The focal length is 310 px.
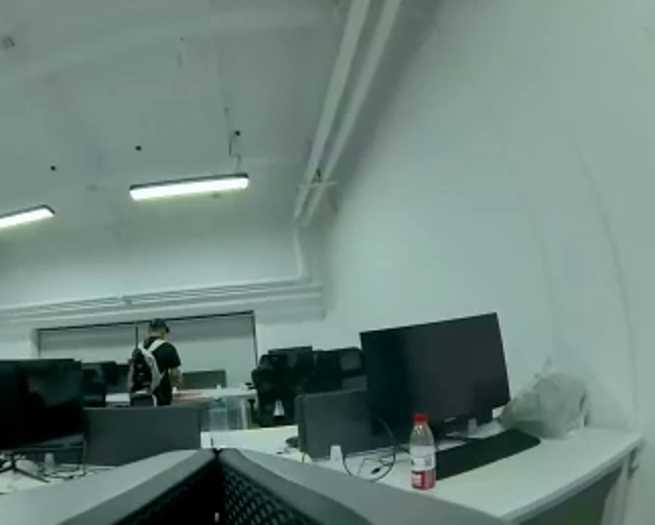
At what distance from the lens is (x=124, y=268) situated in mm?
3521

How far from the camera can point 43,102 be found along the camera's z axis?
6.001ft

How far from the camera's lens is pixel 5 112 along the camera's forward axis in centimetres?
167.9

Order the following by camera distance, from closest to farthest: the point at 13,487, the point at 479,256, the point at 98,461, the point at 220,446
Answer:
the point at 13,487 < the point at 98,461 < the point at 220,446 < the point at 479,256

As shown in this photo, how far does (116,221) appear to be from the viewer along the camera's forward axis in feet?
11.94

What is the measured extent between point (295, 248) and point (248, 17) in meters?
2.66

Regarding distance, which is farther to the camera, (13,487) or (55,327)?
(55,327)

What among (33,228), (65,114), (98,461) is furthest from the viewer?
(33,228)

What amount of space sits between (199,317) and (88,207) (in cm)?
223.8

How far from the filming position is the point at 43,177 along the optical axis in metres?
2.54

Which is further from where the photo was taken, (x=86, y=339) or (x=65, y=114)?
(x=86, y=339)

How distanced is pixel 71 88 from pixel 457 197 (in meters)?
3.05

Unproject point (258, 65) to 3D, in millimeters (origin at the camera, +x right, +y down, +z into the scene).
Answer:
(-477, -1692, 2397)

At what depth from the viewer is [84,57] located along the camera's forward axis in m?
1.65

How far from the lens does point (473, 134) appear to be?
161.6 centimetres

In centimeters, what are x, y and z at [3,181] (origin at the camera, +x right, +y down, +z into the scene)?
(-370.7, -116.6, 227.2)

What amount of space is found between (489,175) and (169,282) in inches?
141.77

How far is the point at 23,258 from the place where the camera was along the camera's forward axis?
314.0cm

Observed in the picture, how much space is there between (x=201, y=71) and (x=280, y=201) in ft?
7.08

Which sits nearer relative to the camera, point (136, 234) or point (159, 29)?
point (159, 29)

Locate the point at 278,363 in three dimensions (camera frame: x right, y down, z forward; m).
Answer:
(-0.488, 1.097, 3.194)

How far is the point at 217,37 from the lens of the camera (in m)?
2.04

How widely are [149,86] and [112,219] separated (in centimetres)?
226.4
